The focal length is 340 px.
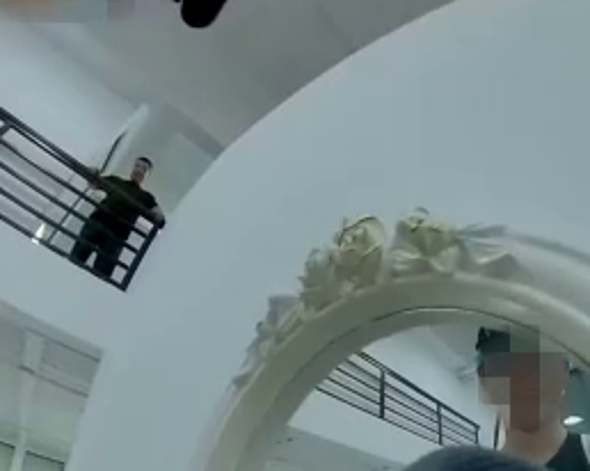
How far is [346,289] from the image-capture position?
30.0 cm

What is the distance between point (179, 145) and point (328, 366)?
4.156m

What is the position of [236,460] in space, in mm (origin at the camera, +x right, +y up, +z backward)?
(-77, -229, -330)

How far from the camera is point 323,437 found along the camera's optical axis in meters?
2.987

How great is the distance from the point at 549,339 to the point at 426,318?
0.113m

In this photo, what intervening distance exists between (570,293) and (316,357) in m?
0.242

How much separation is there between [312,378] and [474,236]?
0.717 ft

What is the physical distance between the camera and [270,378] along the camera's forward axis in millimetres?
334

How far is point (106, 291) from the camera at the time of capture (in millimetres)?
2462

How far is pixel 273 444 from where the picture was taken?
13.74 inches

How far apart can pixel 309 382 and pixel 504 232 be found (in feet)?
0.799

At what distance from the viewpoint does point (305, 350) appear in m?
0.325

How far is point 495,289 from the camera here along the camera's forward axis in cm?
18.7

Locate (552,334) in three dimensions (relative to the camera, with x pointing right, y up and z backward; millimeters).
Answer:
(138, -46, -149)

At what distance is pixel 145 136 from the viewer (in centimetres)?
407.2

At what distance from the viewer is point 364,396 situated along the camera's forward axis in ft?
11.829

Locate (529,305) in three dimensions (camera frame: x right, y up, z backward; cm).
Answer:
(12.9, -3.2, -16.3)
